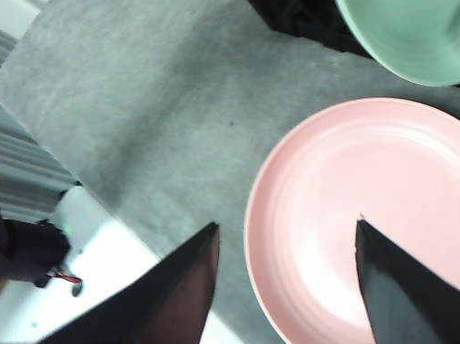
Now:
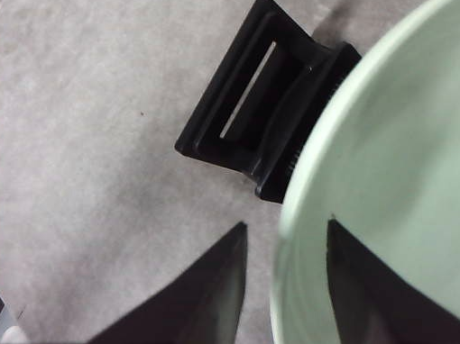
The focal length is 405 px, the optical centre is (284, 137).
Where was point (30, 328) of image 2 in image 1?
[92, 180]
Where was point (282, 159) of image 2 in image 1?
out of view
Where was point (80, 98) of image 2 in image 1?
[141, 13]
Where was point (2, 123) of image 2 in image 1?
[70, 44]
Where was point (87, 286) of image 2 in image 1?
[145, 136]
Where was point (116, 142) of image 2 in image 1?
[172, 35]
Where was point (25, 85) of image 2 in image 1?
[92, 13]
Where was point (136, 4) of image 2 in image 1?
out of view
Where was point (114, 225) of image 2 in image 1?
[169, 90]
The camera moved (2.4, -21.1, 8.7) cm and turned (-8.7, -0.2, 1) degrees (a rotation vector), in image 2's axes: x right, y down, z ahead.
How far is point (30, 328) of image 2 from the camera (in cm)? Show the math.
Same point in image 1: (92, 180)
Lens distortion: small
Without the rotation = (92, 180) rotated by (8.7, 0.2, -1) degrees = (95, 122)
Disparity in y = 122 − 328 = -206 px
Pixels from centre = 122 − 137 = -15 px
Depth = (focal length × move down − pixels from centre × move ahead) / disparity = (405 × (-21.1) − (-15) × 8.7) / (-206) = (-8545.5 − (-130.5)) / (-206) = -8415 / (-206) = 40.8 cm
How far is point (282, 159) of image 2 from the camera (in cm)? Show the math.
Same point in image 1: out of view, so can't triangulate
Depth ≈ 23.7 cm
